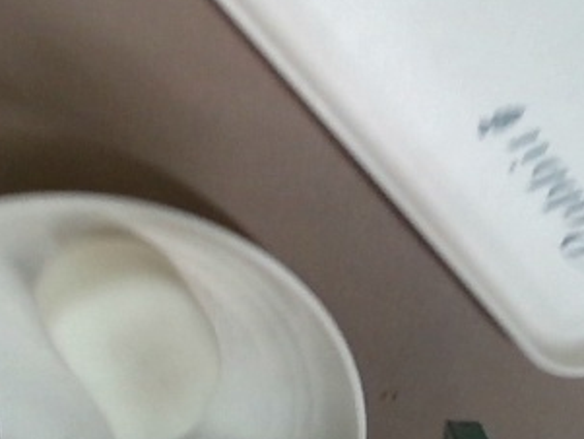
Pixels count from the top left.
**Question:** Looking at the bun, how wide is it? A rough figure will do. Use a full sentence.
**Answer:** The breadth of the bun is about 0.04 m.

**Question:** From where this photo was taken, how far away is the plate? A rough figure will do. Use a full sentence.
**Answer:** Seen from the camera, the plate lies at a depth of 0.26 m.

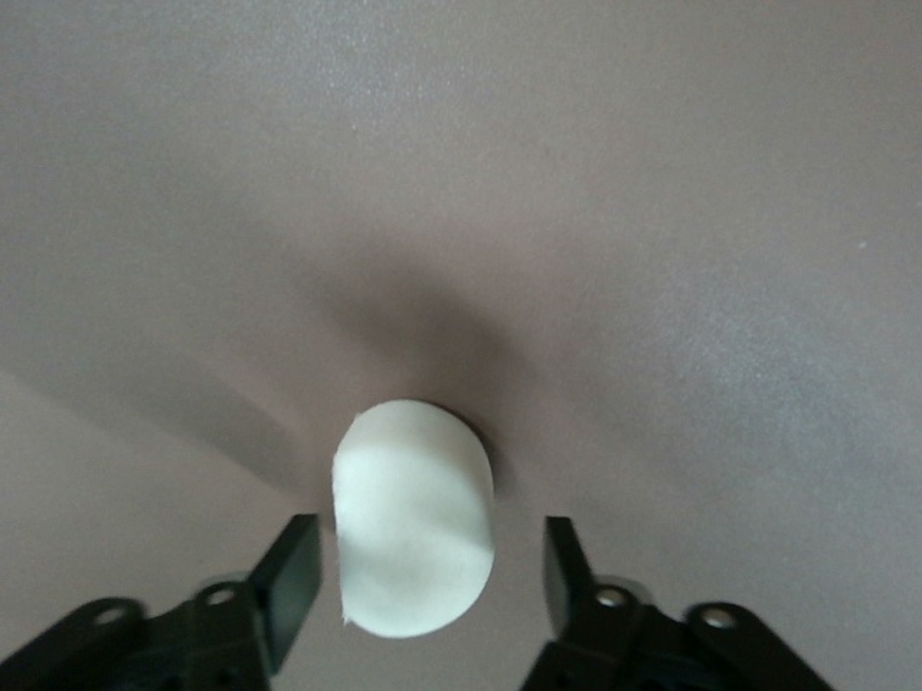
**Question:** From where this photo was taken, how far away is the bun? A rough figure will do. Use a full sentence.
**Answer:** Seen from the camera, the bun lies at a depth of 0.14 m.

